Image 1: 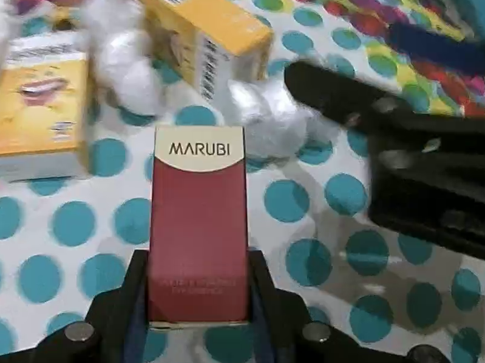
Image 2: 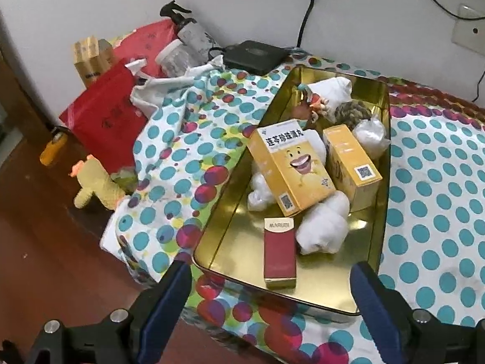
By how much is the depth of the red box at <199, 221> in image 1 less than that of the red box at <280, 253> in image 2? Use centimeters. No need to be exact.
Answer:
12 centimetres.
